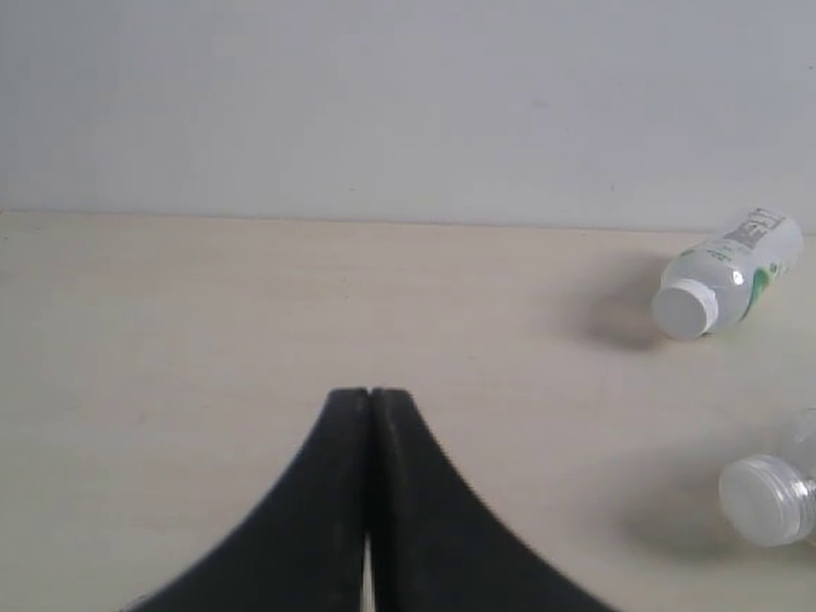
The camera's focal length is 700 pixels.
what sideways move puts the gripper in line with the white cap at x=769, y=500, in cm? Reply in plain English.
The TCP must translate sideways to align with the white cap at x=769, y=500, by 18.3 centimeters to the right.

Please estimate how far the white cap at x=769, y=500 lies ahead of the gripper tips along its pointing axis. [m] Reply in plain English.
For the fingertips to be even with the white cap at x=769, y=500, the arm must advance 0.165 meters.

